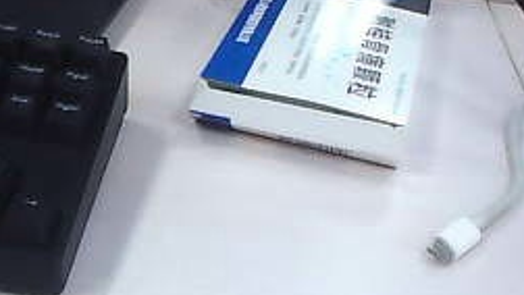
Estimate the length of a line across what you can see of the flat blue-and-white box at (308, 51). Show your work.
True size ≈ 9.7 cm
Edges: (226, 33), (421, 77)
Size in the image = sqrt((421 - 226)^2 + (77 - 33)^2) = 200 px
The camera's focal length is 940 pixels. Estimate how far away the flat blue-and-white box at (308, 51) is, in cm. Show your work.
Depth = focal length * true size / size in the image = 940 * 9.7 / 200 = 45.6 cm
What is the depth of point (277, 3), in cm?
51.4
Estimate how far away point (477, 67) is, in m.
0.522
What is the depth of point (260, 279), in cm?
35.0
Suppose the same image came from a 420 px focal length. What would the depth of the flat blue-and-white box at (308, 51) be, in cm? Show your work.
Depth = focal length * true size / size in the image = 420 * 9.7 / 200 = 20.4 cm
